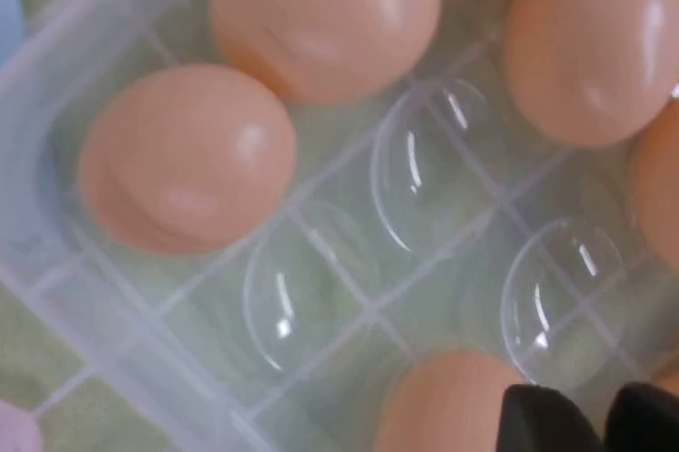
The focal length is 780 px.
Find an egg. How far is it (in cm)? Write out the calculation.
Pixel: (327, 35)
Edges: (214, 33), (433, 33)
Size in the image = 433 - 214 = 219 px
Physical size ≈ 5.2 cm
Distance = focal length * physical size / size in the image = 780 * 5.2 / 219 = 18.5 cm
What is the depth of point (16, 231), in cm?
20.9
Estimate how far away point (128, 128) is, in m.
0.167
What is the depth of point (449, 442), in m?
0.195
